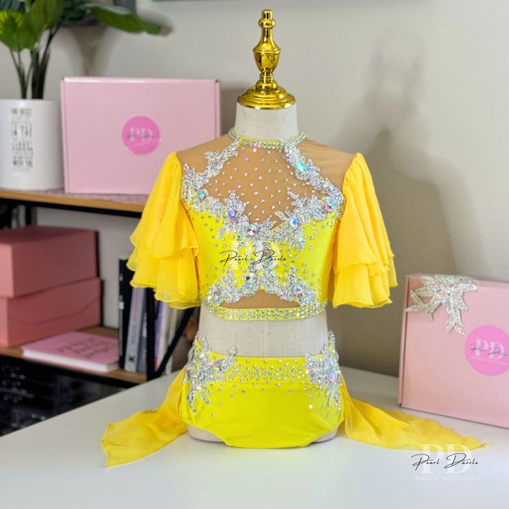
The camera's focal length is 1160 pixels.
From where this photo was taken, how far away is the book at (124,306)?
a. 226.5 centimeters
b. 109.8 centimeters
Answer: a
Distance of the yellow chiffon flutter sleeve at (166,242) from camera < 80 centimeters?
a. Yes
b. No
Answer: b
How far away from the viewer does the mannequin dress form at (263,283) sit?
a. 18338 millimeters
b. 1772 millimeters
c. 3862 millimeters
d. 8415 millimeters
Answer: b
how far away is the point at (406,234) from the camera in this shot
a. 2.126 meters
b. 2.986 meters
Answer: a
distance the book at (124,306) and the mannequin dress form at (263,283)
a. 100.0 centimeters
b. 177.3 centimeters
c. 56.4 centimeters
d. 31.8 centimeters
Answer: c
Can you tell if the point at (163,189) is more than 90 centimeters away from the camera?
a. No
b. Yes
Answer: b
